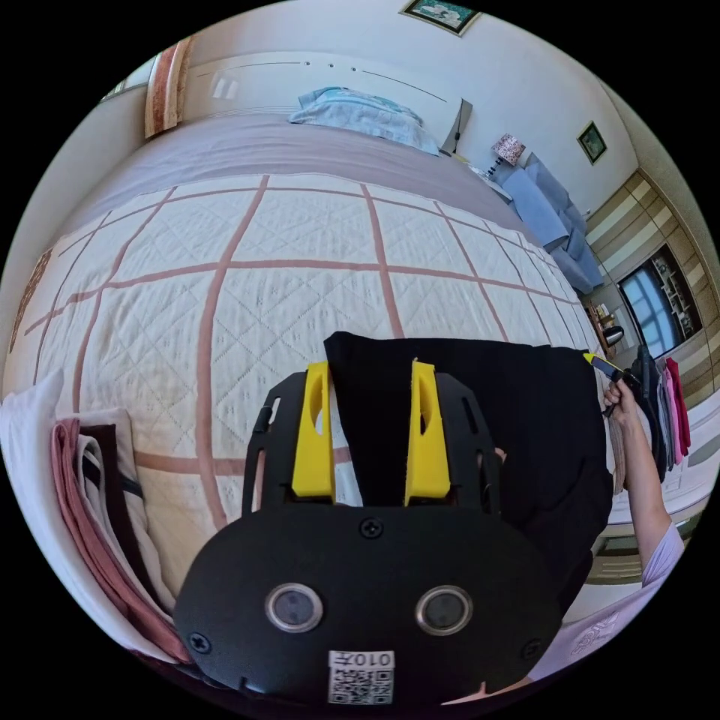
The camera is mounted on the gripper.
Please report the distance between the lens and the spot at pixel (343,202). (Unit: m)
0.300 m
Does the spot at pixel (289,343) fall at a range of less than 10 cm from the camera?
no
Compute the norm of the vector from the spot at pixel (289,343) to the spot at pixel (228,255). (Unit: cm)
14.6 cm
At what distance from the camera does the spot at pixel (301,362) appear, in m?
0.184 m
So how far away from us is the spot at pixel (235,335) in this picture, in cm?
17.4 cm
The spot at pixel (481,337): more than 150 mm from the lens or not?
yes
